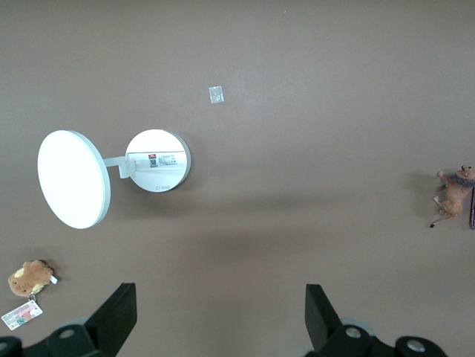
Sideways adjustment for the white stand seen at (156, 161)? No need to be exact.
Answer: Left: 0.15 m
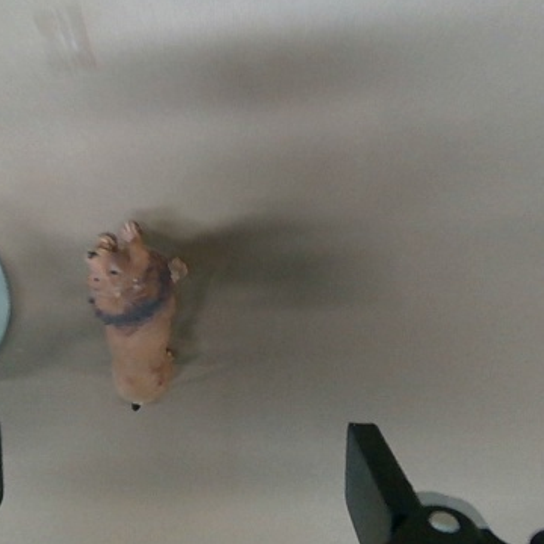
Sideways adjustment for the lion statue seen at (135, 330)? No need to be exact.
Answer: Left: 0.02 m
